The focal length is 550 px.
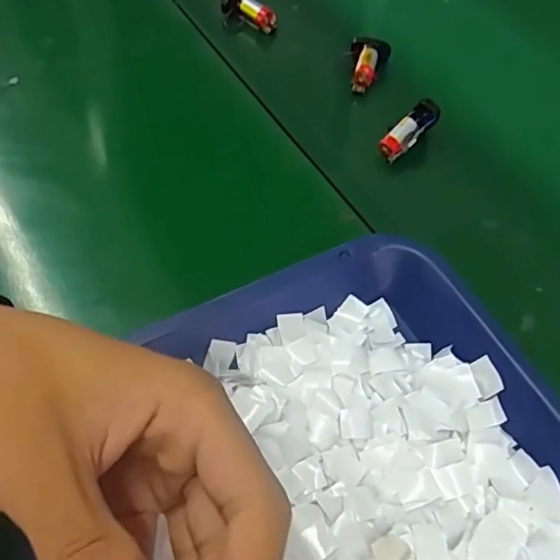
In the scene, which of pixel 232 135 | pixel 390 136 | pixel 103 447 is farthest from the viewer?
pixel 232 135

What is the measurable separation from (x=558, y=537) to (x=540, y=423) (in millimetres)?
53

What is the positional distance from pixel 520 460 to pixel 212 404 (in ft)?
0.632

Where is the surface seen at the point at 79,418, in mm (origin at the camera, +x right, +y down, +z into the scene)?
(-55, 38, 149)

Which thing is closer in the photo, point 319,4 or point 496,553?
point 496,553

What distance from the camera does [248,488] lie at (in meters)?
0.144

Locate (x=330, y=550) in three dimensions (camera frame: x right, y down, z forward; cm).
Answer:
(2.3, 12.3, 24.8)

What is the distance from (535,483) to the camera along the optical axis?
0.269 m

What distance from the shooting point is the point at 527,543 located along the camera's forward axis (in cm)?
25.6

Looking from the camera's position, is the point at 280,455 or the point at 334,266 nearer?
the point at 280,455

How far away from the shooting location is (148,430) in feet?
0.514

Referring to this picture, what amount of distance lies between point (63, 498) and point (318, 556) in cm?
15.0

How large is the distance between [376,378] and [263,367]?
0.203 ft

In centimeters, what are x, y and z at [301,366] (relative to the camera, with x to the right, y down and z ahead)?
(1.1, 4.7, 29.4)

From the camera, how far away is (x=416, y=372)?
30.0 cm

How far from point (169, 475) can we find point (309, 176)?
2.282 feet

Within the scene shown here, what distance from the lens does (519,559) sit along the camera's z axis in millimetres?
249

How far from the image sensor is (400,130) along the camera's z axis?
0.404m

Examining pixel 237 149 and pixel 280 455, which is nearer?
pixel 280 455

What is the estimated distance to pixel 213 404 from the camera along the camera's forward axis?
158 mm

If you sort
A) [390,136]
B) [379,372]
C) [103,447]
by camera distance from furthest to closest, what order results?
[390,136] > [379,372] > [103,447]

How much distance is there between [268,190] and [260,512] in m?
0.728

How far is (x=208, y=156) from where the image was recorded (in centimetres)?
79.8
